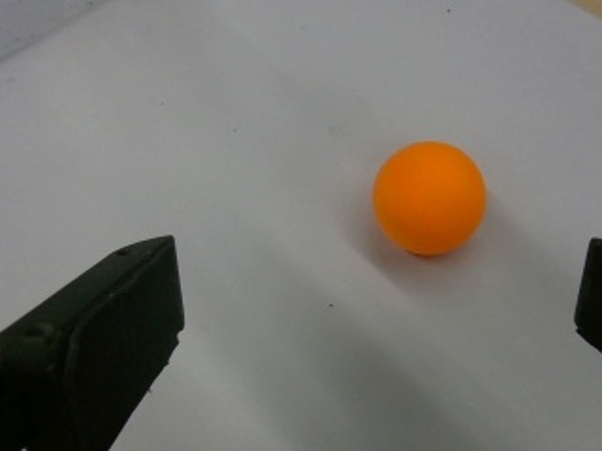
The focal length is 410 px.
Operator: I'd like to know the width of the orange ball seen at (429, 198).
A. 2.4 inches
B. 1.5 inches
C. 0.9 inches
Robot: B. 1.5 inches
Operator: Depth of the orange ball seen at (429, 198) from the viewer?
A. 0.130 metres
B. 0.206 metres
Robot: A. 0.130 metres
